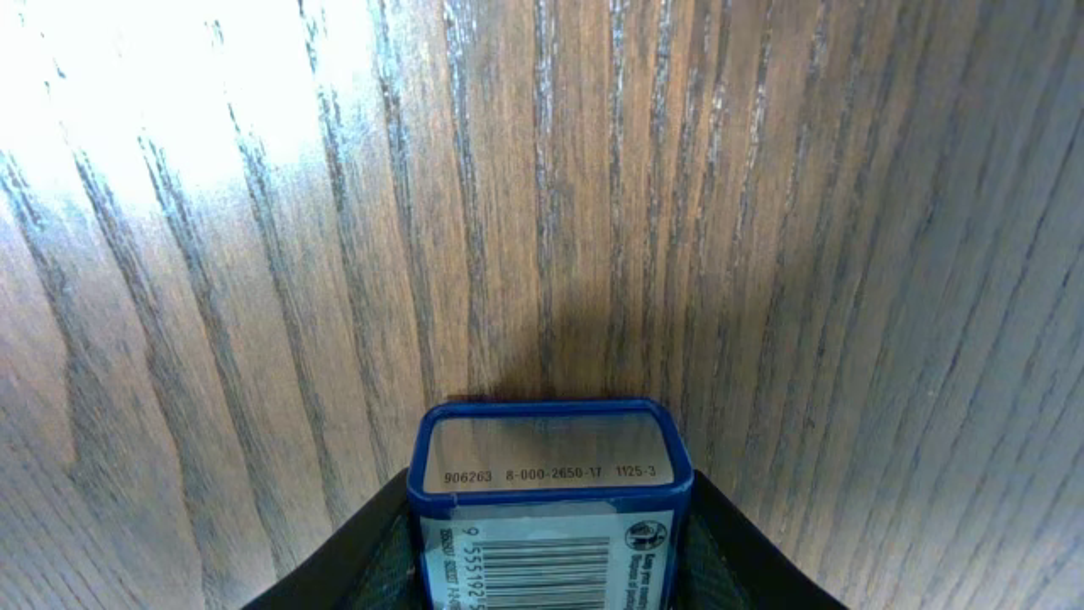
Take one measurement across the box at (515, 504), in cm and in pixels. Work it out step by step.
True size ~ 3.7 cm
Endpoints: (412, 504), (686, 504)
Apparent size = 686 - 412 = 274 px
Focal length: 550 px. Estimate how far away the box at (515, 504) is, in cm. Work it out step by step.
Distance from the camera = focal length * true size / apparent size = 550 * 3.7 / 274 = 7.4 cm
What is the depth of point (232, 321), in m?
0.085
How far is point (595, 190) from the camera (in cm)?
7.7
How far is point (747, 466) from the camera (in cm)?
10.2
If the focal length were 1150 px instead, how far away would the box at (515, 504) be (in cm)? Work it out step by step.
Distance from the camera = focal length * true size / apparent size = 1150 * 3.7 / 274 = 15.5 cm
